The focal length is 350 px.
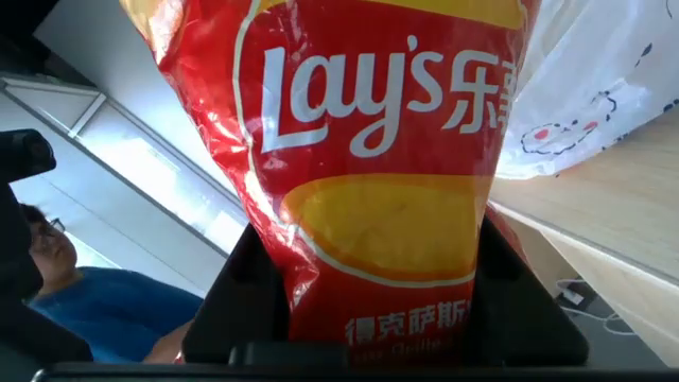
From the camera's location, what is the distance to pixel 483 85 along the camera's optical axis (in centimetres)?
6.8

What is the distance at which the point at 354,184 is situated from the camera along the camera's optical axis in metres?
0.065

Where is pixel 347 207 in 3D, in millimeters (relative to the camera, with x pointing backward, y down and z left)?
(-66, 3, -1)

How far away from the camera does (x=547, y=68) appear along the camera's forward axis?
240 millimetres

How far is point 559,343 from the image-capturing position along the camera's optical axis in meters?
0.066

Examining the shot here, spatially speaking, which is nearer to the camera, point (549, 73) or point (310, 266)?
point (310, 266)

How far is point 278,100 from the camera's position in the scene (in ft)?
0.201

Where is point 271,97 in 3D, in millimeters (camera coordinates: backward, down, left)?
(-61, -17, 12)

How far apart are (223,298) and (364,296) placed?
0.031 m

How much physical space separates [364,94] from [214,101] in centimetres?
2.9

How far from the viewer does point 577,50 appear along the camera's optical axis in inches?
9.19

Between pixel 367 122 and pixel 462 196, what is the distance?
0.084 feet

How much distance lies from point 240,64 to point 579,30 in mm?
259

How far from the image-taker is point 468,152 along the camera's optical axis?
6.9cm

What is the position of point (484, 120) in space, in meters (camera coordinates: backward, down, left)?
(-0.069, -0.015, -0.029)

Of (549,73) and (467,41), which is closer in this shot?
(467,41)

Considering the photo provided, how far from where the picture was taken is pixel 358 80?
6.1 cm

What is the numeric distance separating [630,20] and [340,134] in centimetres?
27.5

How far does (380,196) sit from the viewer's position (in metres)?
0.067
